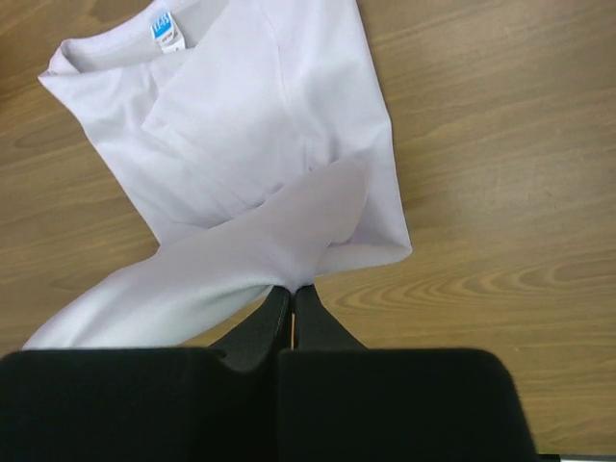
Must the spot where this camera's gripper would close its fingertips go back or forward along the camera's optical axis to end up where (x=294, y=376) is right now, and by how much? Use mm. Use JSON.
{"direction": "back", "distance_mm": 116}

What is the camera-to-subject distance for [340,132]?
27.6 centimetres

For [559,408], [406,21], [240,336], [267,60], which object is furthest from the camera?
[559,408]

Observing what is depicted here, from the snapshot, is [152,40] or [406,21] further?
[152,40]

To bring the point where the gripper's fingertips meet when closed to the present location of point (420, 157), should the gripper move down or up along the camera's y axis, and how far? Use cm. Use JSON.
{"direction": "up", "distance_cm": 7.5}

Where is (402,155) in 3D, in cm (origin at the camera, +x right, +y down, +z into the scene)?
(6.7, -5.7, 27.7)

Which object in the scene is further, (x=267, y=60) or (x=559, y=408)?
(x=559, y=408)

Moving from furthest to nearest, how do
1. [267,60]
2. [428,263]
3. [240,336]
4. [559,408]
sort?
[559,408], [428,263], [267,60], [240,336]

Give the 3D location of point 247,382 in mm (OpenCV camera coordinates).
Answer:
(-7, 17, 44)

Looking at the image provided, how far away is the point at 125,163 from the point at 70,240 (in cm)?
12.9

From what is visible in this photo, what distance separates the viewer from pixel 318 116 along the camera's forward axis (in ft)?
0.897

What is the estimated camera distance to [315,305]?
110mm

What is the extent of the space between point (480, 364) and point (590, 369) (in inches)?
14.21

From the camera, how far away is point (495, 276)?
11.62 inches

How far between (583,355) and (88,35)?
47.5 centimetres

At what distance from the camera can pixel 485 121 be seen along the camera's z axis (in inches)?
10.04

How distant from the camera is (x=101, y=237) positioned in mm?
377

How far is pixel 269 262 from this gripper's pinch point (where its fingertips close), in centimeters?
1.4

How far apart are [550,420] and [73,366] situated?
1.353 ft

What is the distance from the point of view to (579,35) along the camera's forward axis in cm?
22.5

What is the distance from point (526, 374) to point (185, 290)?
0.301 m

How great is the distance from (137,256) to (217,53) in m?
0.212

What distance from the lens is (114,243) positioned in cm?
37.6

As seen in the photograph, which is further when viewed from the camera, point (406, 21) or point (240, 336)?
point (406, 21)

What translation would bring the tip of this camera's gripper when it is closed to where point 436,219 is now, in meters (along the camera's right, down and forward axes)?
(0.102, -0.030, 0.140)

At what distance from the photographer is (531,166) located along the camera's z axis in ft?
0.848

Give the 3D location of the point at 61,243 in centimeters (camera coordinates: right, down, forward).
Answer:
(-26.3, 1.1, 39.4)
